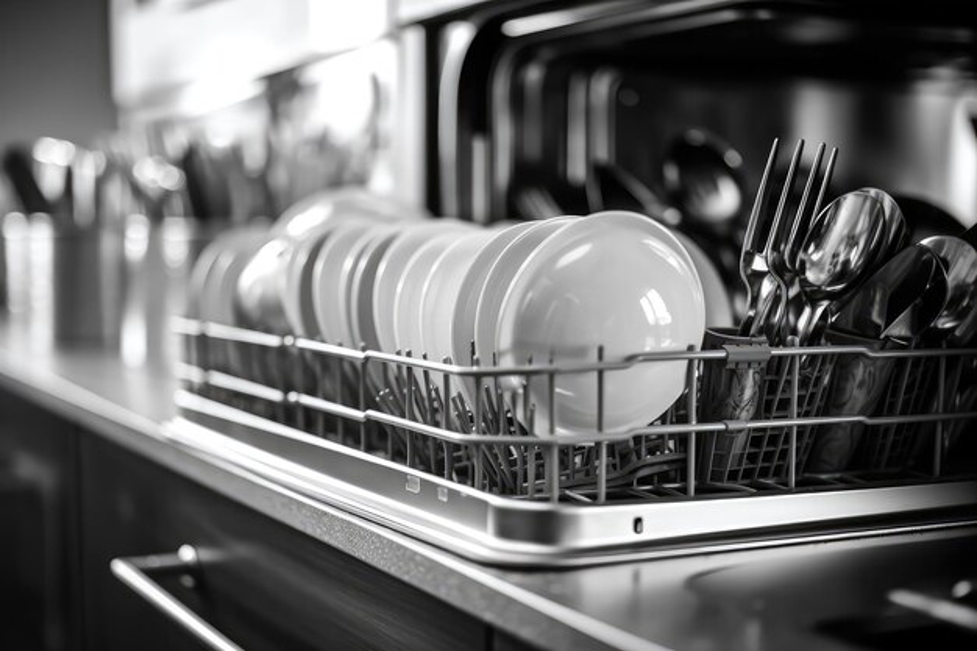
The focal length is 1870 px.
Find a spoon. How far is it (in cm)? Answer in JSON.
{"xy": [837, 256], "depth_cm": 134.5}
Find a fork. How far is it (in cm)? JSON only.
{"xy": [774, 250], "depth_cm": 134.3}
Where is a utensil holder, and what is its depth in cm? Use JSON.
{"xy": [729, 398], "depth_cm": 129.4}
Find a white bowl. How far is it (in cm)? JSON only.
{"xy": [604, 311], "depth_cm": 127.7}
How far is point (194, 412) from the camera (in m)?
1.736
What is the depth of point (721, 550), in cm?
124.5
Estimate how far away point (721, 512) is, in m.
1.252
